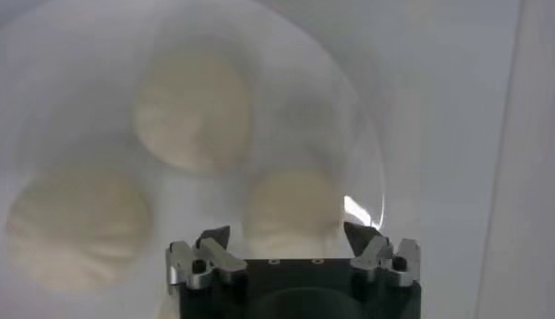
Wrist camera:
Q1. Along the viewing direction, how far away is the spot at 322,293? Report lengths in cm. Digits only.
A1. 13.6

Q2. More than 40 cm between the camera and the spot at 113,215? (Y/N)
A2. N

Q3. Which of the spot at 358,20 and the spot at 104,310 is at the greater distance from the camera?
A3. spot at 358,20

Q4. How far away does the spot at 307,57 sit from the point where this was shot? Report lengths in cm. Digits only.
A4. 22.9

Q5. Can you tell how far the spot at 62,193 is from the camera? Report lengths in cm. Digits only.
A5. 19.5

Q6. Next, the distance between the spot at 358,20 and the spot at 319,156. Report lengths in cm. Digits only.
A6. 12.1

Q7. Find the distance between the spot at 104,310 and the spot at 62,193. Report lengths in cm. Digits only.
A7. 8.8

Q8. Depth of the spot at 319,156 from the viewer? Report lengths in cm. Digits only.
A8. 25.1

